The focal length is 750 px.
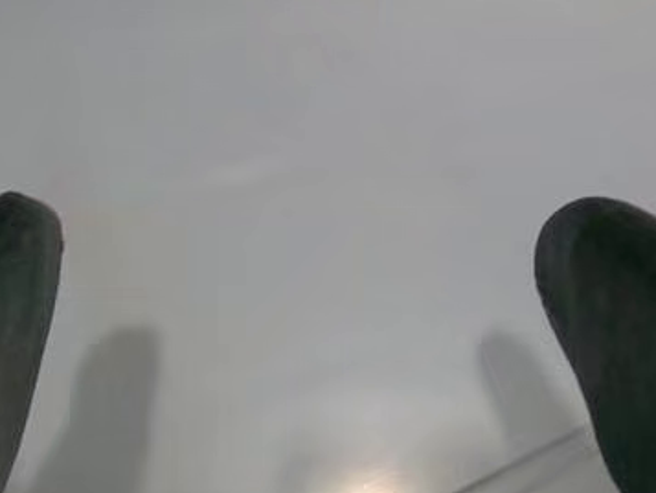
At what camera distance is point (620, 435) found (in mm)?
89

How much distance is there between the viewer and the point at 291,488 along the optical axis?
0.443ft

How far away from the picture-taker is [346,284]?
0.181 metres

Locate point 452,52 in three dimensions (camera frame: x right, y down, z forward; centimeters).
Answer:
(5.2, -8.3, 32.1)

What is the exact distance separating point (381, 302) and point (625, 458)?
0.305 ft

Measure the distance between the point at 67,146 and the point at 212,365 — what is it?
98mm

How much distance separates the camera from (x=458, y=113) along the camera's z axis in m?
0.270

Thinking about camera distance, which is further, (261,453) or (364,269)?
(364,269)

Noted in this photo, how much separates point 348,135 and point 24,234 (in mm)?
168

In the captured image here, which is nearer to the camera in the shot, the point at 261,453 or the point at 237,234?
the point at 261,453

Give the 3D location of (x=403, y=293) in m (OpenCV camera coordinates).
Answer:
(0.017, 0.011, 0.181)

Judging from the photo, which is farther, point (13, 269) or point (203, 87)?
point (203, 87)

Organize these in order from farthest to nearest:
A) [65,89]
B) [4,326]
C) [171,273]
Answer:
[65,89], [171,273], [4,326]

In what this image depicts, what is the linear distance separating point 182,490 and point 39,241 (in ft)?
0.194

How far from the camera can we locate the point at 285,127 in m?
0.245

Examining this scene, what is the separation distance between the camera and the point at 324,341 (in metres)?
0.165

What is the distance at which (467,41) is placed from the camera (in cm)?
33.4

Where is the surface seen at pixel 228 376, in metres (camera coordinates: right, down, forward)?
(-0.020, 0.026, 0.153)

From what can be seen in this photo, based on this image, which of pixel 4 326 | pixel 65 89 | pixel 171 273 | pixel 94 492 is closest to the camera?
pixel 4 326

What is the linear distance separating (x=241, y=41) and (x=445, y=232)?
145mm

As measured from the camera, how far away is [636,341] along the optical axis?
8.5cm

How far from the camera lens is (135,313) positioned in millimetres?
163

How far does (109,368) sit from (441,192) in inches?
4.47
